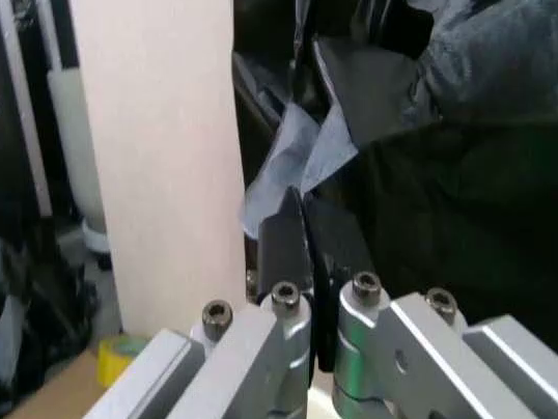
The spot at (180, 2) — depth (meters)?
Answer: That's 0.489 m.
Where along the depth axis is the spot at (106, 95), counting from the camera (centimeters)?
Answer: Depth: 62.0 cm.
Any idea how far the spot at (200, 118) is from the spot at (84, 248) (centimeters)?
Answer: Just about 92.1 cm.
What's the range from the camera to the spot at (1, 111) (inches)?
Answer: Close to 35.0 in.
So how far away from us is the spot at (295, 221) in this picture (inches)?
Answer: It's 4.8 in away.
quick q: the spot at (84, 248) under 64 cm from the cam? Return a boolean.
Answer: False
